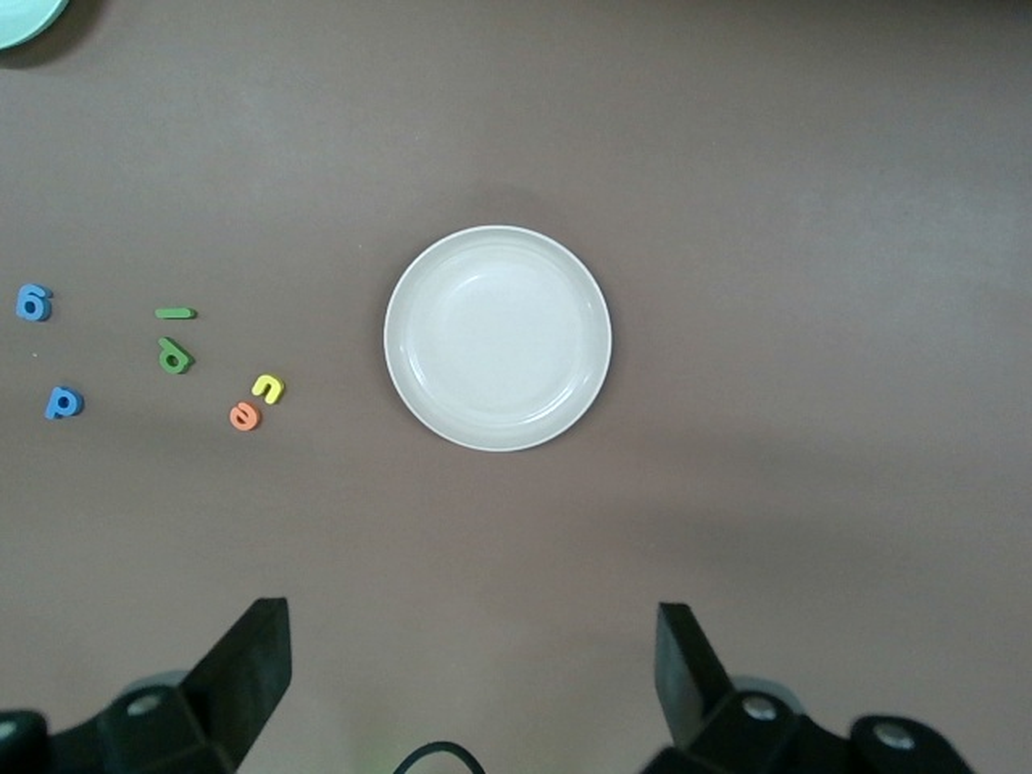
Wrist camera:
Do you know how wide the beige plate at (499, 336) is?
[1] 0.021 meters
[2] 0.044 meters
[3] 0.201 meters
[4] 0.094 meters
3
